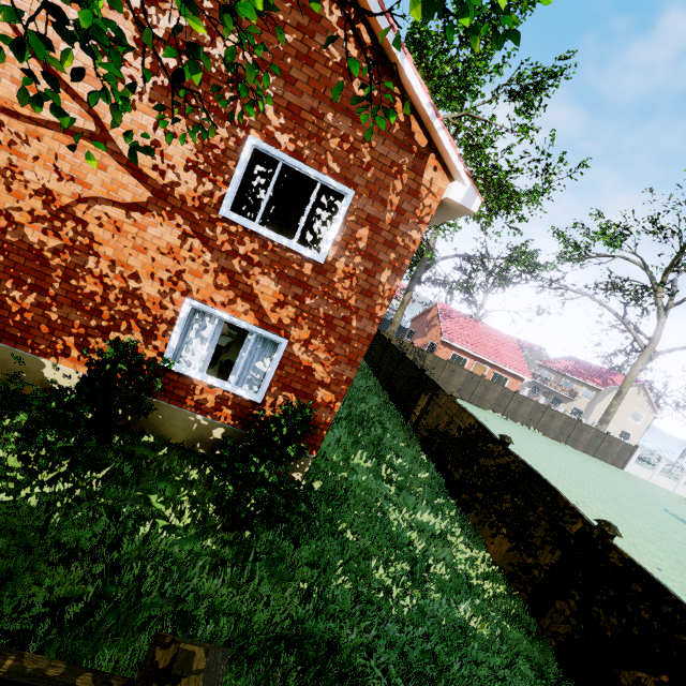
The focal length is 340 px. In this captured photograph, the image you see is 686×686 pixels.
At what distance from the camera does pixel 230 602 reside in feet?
14.1

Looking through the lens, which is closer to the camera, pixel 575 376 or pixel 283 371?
pixel 283 371

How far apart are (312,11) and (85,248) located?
543 cm

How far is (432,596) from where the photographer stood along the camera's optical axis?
5.99 m

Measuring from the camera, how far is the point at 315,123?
5887 millimetres

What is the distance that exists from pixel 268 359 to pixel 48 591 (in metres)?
4.29

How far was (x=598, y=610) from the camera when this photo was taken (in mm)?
5602

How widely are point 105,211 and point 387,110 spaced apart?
5.14 meters

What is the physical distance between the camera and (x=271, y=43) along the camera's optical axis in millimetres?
5559

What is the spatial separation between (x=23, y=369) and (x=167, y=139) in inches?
215

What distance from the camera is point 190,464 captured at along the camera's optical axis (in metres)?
6.41

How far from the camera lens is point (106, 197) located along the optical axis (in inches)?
228

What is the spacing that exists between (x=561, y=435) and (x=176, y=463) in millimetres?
32154

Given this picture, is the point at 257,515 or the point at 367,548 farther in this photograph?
the point at 367,548

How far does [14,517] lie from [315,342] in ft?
15.8

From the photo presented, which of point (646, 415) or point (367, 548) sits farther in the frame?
point (646, 415)

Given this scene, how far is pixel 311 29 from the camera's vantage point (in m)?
5.57

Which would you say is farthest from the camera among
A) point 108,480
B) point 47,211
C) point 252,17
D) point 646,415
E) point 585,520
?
point 646,415

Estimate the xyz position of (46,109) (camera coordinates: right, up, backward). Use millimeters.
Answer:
(-4688, 3688, -5426)

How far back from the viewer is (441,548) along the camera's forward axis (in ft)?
24.5

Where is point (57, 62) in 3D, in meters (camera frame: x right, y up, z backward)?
(-1.92, 1.88, -2.30)

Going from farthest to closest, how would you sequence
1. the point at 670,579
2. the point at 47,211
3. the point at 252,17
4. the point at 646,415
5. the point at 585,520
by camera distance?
the point at 646,415, the point at 670,579, the point at 585,520, the point at 47,211, the point at 252,17

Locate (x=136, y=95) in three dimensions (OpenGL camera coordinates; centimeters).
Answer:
(-332, 397, -552)
